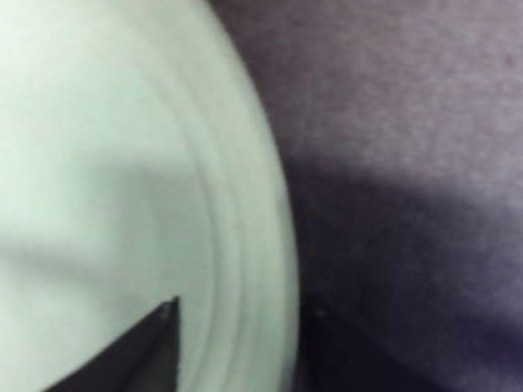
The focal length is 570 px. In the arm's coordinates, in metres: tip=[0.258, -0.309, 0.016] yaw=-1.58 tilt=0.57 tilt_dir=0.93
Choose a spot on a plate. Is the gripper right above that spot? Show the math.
Plate: pixel (55, 160)
Spot straight below the gripper: (242, 315)
Gap right in the picture ≈ -0.048 m
Gap up in the picture ≈ 0.037 m
Picture right, in the arm's axes = (cos(yaw), sin(yaw)) = (cos(-1.58), sin(-1.58)) = (-0.009, -1.000)
Picture up, in the arm's axes = (-sin(yaw), cos(yaw)) = (1.000, -0.009)
Move = gap right × picture right + gap up × picture up = -0.048 × (-0.009, -1.000) + 0.037 × (1.000, -0.009) = (0.037, 0.048) m
Goal = tip + move = (0.258, -0.309) + (0.037, 0.048) = (0.295, -0.261) m
Length of the move = √(0.037² + 0.048²) = 0.061 m
Lined up (within 0.02 m)? 0.061 ≥ 0.02, so no
